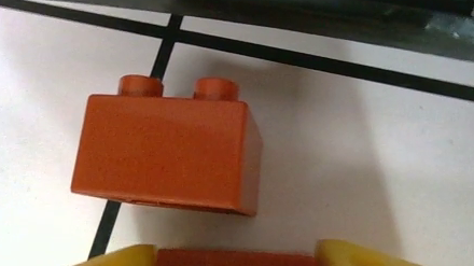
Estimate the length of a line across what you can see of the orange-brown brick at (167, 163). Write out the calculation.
Actual span: about 1.9 cm
Opposite edges: (163, 205), (174, 98)
Span in the image = sqrt((174 - 163)^2 + (205 - 98)^2) = 108 px
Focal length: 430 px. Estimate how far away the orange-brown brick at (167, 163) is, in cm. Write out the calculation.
Depth = focal length * actual span / span in the image = 430 * 1.9 / 108 = 7.6 cm
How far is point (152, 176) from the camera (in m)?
0.08
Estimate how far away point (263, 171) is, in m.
0.10
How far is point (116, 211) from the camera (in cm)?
10.7
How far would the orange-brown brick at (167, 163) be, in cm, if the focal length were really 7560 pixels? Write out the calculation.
Depth = focal length * actual span / span in the image = 7560 * 1.9 / 108 = 133.0 cm
